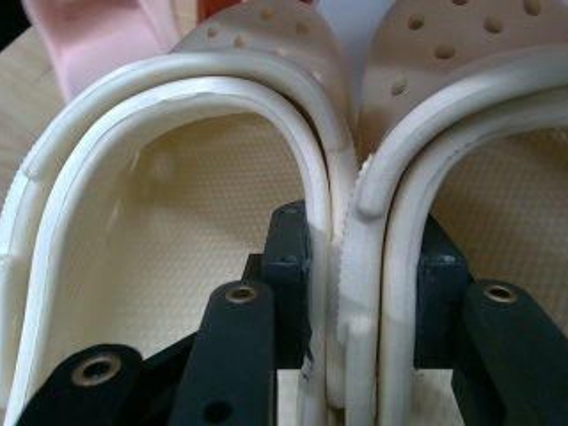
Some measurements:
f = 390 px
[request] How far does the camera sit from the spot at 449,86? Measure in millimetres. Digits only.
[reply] 65
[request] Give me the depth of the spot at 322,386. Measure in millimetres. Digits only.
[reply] 83
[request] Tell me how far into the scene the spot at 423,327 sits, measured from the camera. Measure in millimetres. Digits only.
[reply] 74
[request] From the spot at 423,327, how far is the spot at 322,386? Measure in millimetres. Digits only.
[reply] 26
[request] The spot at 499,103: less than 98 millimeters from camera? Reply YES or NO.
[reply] YES
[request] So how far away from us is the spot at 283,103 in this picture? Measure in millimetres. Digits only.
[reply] 95
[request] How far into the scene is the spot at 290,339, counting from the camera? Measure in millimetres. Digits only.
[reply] 78
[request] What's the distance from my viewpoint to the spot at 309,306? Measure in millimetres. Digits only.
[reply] 84
